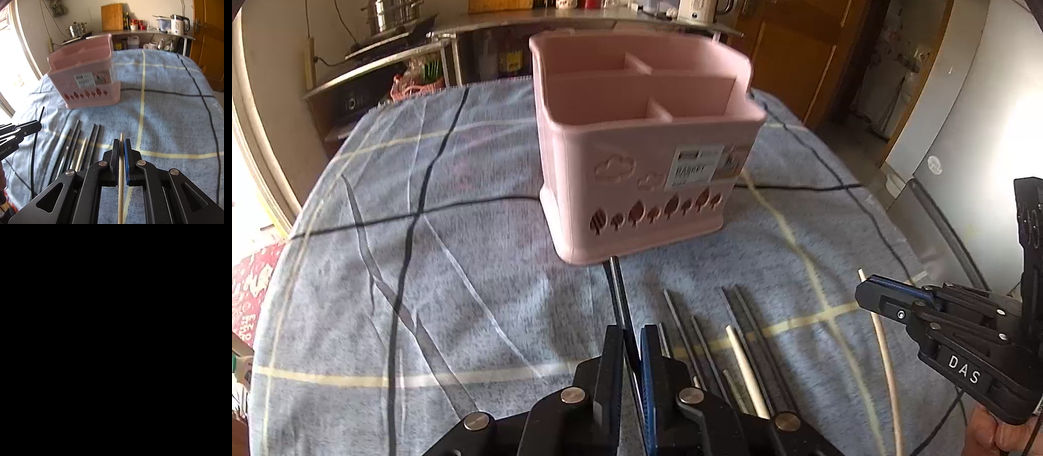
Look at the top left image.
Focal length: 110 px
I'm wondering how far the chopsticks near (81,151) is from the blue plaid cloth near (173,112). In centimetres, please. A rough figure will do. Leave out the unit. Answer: 20
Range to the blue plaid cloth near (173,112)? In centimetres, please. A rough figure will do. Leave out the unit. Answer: 19
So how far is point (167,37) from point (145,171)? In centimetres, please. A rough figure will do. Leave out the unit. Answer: 149
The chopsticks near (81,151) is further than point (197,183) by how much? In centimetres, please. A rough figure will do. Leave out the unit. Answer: 8
